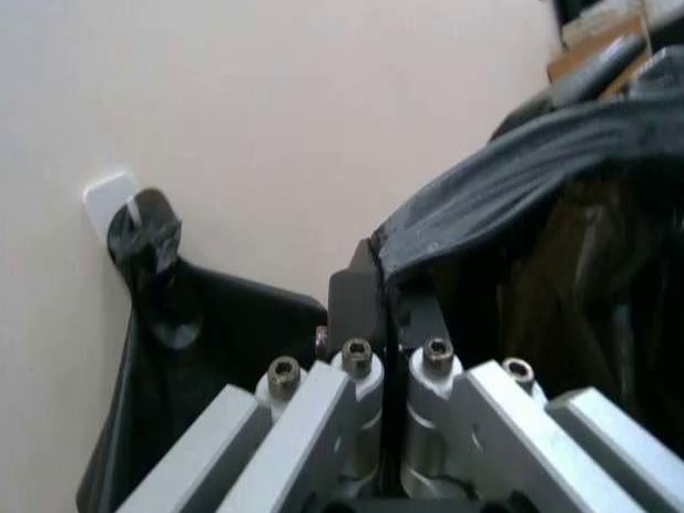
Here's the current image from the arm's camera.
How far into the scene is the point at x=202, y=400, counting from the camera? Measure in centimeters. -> The point at x=202, y=400 sits about 35.8 cm away.
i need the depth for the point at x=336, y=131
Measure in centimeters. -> Around 59.9 cm.
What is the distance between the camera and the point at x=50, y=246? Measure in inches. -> Around 12.6 in.
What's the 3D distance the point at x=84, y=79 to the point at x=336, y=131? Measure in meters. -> 0.346 m or so.
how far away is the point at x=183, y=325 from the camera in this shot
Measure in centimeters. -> Looks like 36.4 cm.
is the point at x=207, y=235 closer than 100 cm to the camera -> yes
